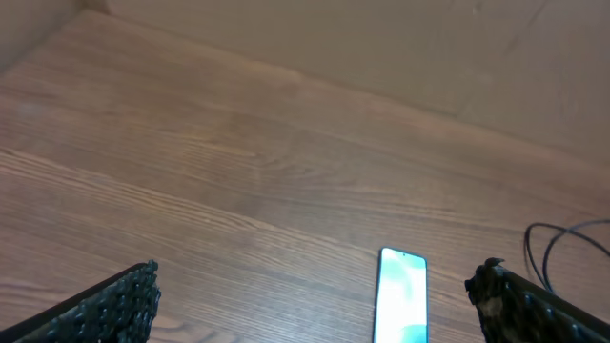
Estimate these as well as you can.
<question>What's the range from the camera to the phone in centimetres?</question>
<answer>44.5</answer>
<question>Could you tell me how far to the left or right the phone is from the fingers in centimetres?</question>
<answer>13.9 right</answer>
